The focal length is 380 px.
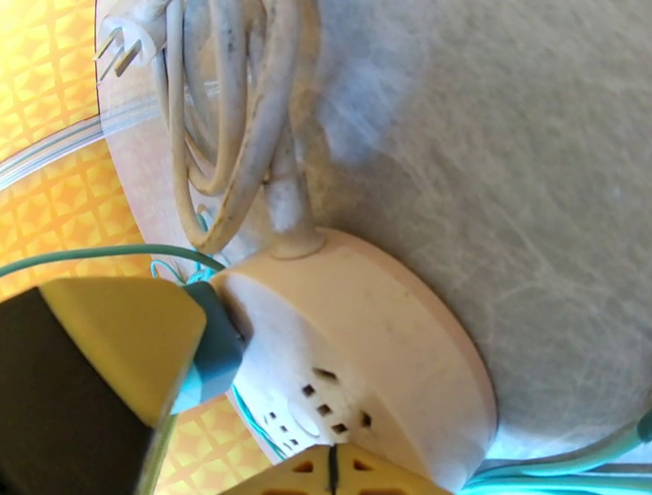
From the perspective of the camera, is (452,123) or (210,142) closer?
(452,123)

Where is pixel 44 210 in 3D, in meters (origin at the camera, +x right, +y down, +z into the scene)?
(-0.474, -0.067, 0.488)

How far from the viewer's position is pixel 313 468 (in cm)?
7.3

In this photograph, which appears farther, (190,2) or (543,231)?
(190,2)

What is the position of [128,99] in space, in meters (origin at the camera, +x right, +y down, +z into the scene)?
(-0.163, -0.123, 0.258)

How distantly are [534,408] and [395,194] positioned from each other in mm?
59

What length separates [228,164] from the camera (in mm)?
104

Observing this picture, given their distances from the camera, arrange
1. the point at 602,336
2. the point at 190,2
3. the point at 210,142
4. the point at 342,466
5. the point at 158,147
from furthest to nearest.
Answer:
the point at 158,147 > the point at 210,142 > the point at 190,2 > the point at 342,466 > the point at 602,336

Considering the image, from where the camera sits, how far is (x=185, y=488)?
464 mm

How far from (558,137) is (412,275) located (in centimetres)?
4.6

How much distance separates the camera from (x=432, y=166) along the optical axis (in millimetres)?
69

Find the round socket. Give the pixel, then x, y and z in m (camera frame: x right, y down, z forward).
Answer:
(367, 342), at (0.008, 0.019, 0.073)

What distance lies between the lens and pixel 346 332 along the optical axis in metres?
0.07

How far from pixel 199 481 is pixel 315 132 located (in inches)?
22.99

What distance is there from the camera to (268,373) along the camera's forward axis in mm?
101

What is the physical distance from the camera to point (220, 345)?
89 mm

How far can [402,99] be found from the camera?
0.222ft

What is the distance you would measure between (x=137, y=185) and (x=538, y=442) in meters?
0.40
